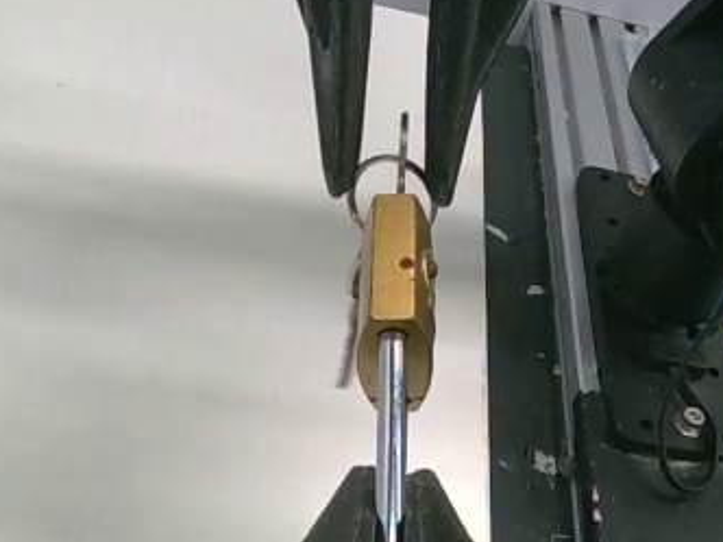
Can you tell me whether the spot at pixel (x=671, y=251) or the spot at pixel (x=240, y=77) is closer to the camera?
(A) the spot at pixel (x=671, y=251)
(B) the spot at pixel (x=240, y=77)
Answer: A
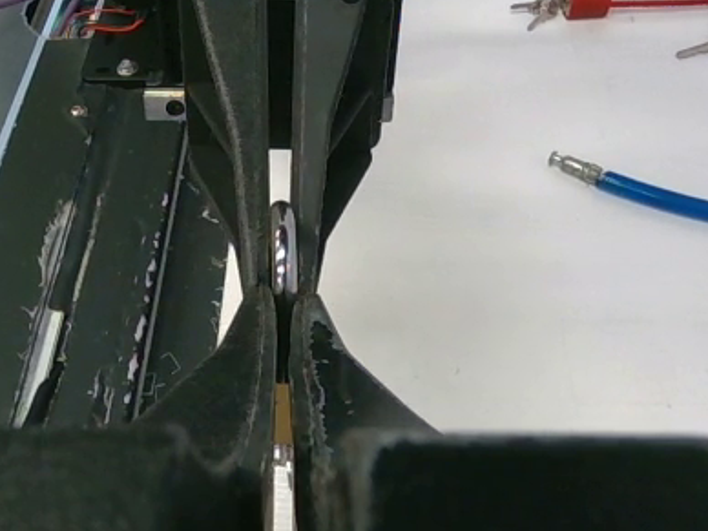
Can you tell me whether the spot at pixel (x=325, y=126) or the spot at pixel (x=418, y=314) is closer to the camera?
(A) the spot at pixel (x=325, y=126)
(B) the spot at pixel (x=418, y=314)
Answer: A
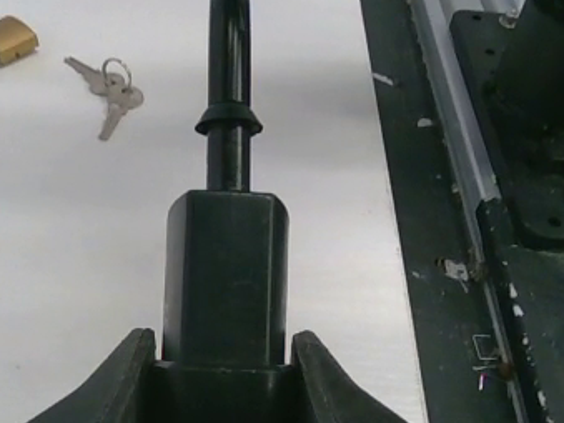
Can you tell me whether the spot at pixel (x=212, y=154) or the spot at pixel (x=343, y=192) is closer to the camera?
(A) the spot at pixel (x=212, y=154)
(B) the spot at pixel (x=343, y=192)
Answer: A
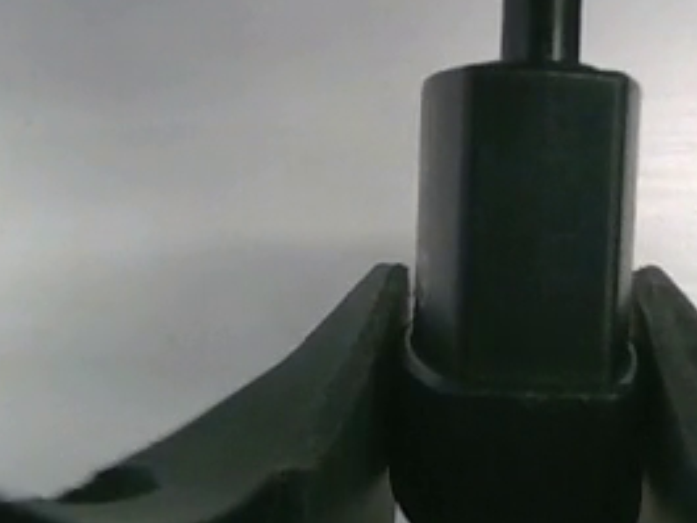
Can you tell me whether the spot at pixel (x=690, y=135) or the spot at pixel (x=453, y=135) is closer to the camera?
(A) the spot at pixel (x=690, y=135)
(B) the spot at pixel (x=453, y=135)
Answer: B
